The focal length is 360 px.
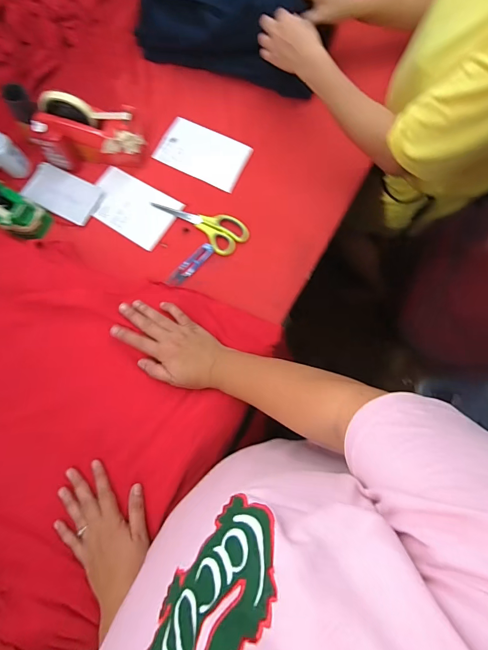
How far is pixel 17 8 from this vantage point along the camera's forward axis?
57.7 centimetres

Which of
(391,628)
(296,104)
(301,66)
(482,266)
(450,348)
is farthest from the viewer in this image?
(450,348)

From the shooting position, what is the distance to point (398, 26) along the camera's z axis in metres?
0.62

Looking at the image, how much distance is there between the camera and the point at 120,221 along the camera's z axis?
651mm

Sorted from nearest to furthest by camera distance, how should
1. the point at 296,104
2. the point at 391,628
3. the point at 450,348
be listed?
1. the point at 391,628
2. the point at 296,104
3. the point at 450,348

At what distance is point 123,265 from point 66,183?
20.7 cm

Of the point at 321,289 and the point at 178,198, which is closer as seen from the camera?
the point at 178,198

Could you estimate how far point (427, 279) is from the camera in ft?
3.88

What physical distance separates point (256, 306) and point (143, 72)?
568mm

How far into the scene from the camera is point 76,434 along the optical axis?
56.5 centimetres

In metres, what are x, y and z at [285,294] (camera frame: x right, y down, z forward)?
(0.072, -0.059, 0.626)

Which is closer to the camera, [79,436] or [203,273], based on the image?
[79,436]

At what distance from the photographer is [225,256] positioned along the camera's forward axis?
634mm

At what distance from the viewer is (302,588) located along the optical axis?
19.4cm

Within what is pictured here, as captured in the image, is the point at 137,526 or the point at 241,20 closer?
the point at 137,526

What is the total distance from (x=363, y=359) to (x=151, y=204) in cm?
103.1

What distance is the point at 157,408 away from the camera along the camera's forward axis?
549 millimetres

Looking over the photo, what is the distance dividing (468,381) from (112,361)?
115.6cm

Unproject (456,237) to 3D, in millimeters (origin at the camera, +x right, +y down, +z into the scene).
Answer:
(635, -272, 1053)

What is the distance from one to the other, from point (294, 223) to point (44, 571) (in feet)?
2.11

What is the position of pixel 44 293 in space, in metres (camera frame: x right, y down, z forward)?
(-0.328, -0.057, 0.574)

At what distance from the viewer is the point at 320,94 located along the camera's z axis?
569 mm

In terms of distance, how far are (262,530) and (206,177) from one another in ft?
1.97
